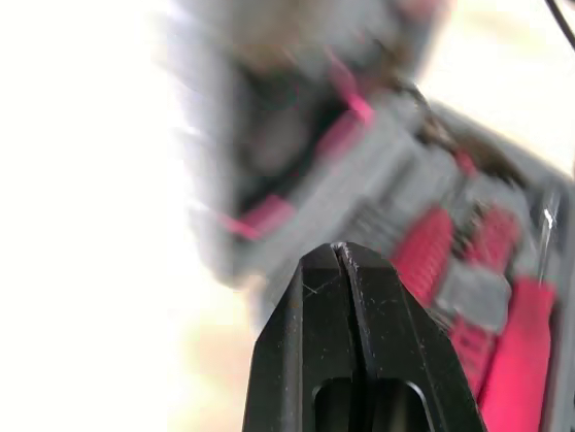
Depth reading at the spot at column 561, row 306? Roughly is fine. roughly 17 centimeters
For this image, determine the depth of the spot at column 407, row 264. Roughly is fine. roughly 17 centimeters
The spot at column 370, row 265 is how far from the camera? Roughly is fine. roughly 8 centimeters
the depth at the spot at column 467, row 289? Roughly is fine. roughly 17 centimeters
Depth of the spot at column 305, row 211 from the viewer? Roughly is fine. roughly 18 centimeters
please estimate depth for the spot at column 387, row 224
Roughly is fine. roughly 19 centimeters
